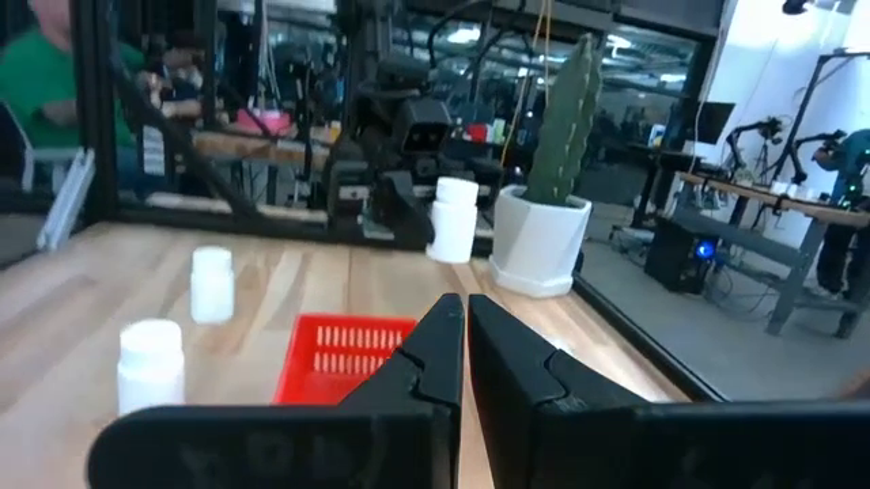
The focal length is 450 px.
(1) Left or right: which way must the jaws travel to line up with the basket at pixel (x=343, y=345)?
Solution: left
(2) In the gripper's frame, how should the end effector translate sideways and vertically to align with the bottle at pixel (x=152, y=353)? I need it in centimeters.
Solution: 19.5 to the left / 11.4 down
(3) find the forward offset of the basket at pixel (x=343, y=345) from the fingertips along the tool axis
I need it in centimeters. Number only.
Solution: 24.2
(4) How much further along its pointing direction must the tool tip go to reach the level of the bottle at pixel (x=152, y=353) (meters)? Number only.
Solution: 0.149
